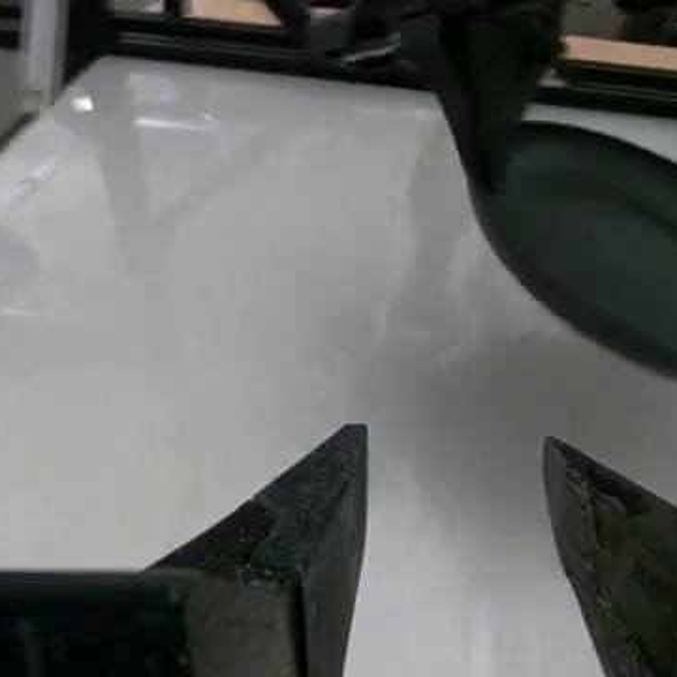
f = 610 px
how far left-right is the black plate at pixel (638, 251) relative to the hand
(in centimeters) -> That's 11.2 centimetres to the right.
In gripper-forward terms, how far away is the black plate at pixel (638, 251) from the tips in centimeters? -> 20.4 centimetres in the pointing direction.
